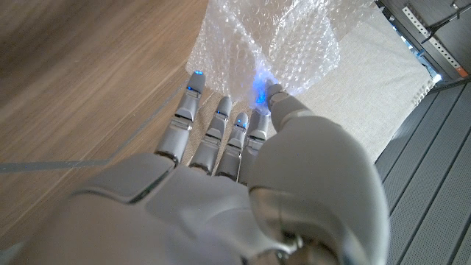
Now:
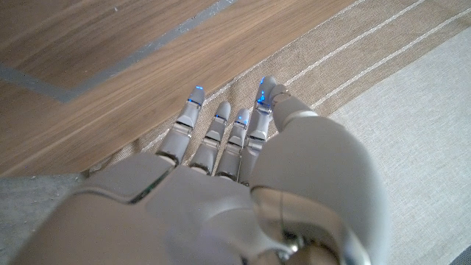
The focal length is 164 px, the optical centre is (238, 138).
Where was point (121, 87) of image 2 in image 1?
[132, 144]
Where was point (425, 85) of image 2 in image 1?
[327, 79]
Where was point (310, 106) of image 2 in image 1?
hidden
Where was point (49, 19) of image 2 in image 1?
[106, 133]
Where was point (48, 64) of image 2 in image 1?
[101, 151]
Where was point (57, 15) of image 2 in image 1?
[109, 130]
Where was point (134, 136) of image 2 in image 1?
hidden
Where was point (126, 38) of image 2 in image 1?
[136, 122]
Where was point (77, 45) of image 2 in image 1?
[115, 137]
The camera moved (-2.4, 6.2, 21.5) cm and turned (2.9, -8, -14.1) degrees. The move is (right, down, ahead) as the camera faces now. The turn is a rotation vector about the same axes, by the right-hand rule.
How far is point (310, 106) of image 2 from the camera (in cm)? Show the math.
Match in image 1: hidden, so can't triangulate
Depth ~ 55.0 cm
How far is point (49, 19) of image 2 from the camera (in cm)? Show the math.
Match in image 1: (106, 133)
Lens distortion: small, but non-square pixels can throw off triangulation
Depth ~ 17.1 cm
